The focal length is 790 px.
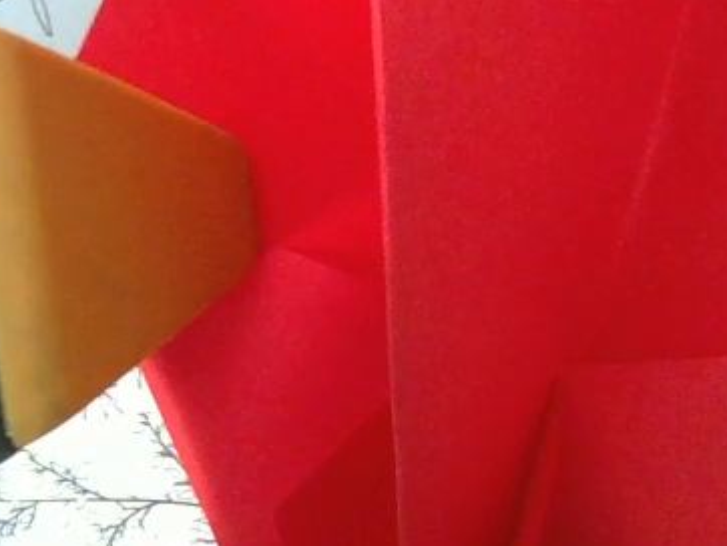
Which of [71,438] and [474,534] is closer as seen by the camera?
[474,534]

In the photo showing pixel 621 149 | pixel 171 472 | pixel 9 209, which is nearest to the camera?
pixel 9 209

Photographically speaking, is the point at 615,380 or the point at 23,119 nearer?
the point at 23,119

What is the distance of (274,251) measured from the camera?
3.78 inches

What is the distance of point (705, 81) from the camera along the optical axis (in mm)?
90

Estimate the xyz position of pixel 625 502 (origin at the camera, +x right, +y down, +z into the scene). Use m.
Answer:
(0.030, 0.026, 0.090)

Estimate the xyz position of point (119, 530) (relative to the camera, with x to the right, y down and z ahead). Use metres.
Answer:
(-0.043, 0.046, 0.138)

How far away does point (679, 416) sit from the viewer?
0.290ft

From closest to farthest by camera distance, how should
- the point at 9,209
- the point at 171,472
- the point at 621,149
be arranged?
the point at 9,209
the point at 621,149
the point at 171,472

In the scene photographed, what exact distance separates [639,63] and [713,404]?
3.8 centimetres

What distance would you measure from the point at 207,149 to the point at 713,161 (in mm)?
56

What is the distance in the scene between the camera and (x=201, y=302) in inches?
3.35

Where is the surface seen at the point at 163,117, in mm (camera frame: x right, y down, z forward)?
(-20, -15, 79)

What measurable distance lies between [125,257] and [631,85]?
0.055m

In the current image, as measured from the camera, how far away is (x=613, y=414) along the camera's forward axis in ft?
0.299

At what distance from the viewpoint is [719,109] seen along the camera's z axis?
8.9cm

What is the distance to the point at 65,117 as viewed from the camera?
0.220 ft

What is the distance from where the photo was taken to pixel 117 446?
13.6cm

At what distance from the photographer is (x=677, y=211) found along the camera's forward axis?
9.1 cm

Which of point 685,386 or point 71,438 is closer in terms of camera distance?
point 685,386

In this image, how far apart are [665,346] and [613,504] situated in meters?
0.019

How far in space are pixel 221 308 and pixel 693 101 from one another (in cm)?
6.0
